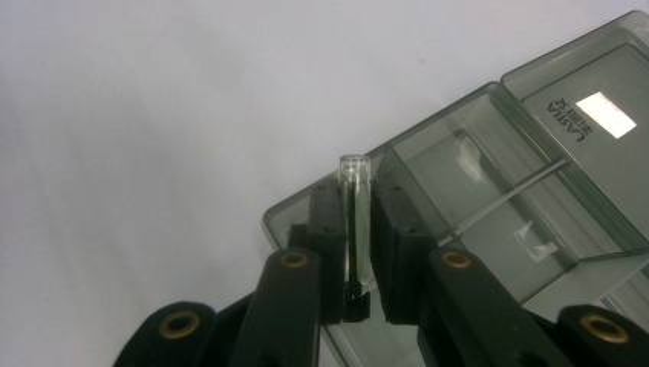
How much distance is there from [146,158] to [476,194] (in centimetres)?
19.0

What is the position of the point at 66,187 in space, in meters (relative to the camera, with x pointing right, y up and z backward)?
(-0.146, -0.001, -0.188)

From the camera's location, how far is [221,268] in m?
0.174

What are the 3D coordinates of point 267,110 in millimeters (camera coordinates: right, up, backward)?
(-34, 45, -203)

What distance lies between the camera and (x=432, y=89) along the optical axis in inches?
8.15

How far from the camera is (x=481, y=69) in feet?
0.694

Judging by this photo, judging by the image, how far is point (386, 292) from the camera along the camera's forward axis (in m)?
0.080

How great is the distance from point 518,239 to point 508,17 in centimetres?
15.3

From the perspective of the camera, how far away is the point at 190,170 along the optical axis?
19.1cm

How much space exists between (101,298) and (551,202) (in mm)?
244

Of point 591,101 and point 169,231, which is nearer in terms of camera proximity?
point 169,231

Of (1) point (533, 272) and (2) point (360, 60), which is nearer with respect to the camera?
(1) point (533, 272)

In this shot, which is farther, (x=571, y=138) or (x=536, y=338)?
(x=571, y=138)

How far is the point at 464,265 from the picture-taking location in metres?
0.068

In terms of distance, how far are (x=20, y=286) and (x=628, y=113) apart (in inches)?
14.00

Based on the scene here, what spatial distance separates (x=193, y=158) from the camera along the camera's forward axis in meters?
0.193

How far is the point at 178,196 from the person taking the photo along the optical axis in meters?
0.186

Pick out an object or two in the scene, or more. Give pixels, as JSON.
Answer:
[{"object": "small clear tube", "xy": [355, 207]}]
